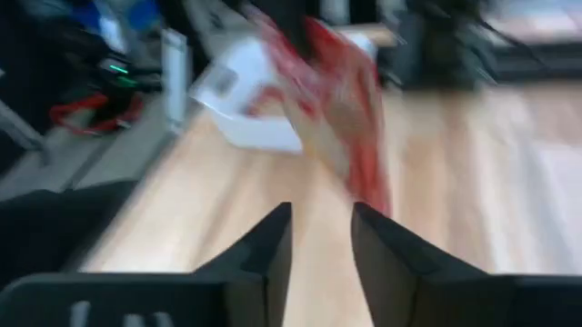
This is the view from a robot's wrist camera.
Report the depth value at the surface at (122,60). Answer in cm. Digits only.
60

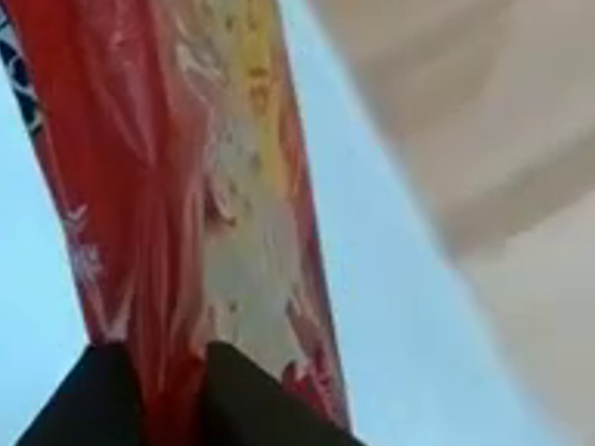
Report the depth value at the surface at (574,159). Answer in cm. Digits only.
30

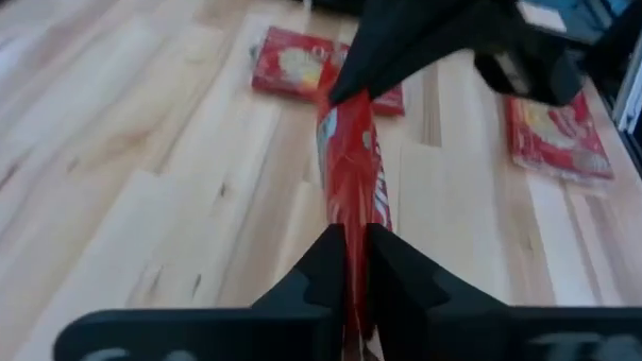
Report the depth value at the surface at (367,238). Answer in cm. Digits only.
10

